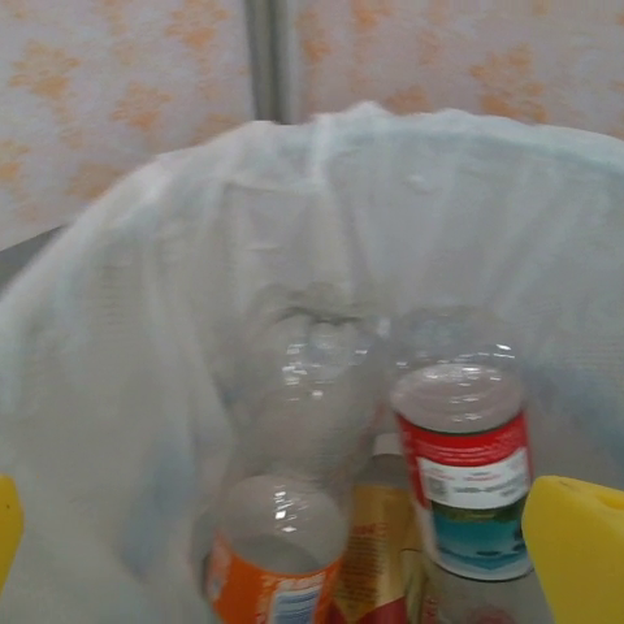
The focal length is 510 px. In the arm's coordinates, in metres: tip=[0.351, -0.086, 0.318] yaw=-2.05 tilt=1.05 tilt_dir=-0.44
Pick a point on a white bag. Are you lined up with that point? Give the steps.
White bag: pixel (92, 393)
Going straight down, the gripper lands at: (299, 592)
Offset right in the picture ≈ -0.062 m
Offset up in the picture ≈ 0.047 m
Picture right, in the arm's axes = (cos(yaw), sin(yaw)) = (cos(-2.05), sin(-2.05)) = (-0.461, -0.887)
Picture up, in the arm's axes = (-sin(yaw), cos(yaw)) = (0.887, -0.461)
Move = offset right · picture right + offset up · picture up = -0.062 · (-0.461, -0.887) + 0.047 · (0.887, -0.461) = (0.070, 0.033) m
Target = tip + move = (0.351, -0.086) + (0.070, 0.033) = (0.421, -0.053) m
Length of the move = √(0.070² + 0.033²) = 0.077 m
Lined up (within 0.02 m)? 0.077 ≥ 0.02, so no
